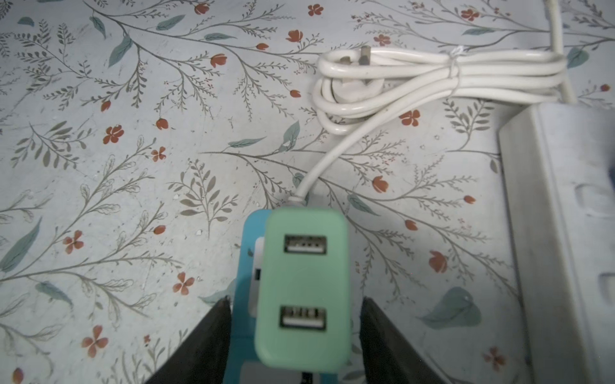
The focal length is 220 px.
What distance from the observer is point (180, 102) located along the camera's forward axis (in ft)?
0.597

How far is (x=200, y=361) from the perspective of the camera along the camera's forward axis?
6.6 cm

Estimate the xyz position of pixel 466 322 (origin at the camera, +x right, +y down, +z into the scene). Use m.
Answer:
(0.096, 0.071, 0.121)

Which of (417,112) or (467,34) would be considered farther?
(467,34)

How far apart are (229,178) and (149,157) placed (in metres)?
0.066

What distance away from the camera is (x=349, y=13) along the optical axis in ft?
0.697

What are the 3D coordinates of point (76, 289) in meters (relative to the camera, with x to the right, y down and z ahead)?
(-0.138, 0.060, 0.135)

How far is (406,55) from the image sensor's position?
15.6 centimetres

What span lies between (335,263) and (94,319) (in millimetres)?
158

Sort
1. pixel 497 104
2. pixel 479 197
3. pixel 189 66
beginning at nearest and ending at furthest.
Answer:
1. pixel 479 197
2. pixel 497 104
3. pixel 189 66

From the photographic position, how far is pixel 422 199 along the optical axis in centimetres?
14.5

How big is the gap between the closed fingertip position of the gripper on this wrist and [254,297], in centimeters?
1.9

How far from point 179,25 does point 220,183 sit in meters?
0.173

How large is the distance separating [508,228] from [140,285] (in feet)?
0.767

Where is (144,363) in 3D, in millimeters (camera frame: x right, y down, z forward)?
(-84, 92, 120)

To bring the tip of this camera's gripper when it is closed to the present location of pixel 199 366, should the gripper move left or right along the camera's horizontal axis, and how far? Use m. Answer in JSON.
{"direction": "left", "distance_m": 0.028}

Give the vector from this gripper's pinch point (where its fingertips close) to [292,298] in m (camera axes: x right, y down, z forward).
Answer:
(0.000, -0.022, -0.036)

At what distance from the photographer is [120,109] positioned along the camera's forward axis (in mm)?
182

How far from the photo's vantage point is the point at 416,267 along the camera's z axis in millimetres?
131

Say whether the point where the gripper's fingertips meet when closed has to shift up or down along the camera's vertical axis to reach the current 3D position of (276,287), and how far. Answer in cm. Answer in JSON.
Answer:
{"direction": "up", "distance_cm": 2.5}

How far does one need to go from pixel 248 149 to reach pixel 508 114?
0.201m

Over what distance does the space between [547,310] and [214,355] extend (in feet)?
0.516

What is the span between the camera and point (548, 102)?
0.131m

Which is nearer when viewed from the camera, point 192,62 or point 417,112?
point 417,112

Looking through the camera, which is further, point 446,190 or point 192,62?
point 192,62

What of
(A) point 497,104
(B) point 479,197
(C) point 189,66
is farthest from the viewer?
(C) point 189,66

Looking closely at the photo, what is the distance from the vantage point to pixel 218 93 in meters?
0.184
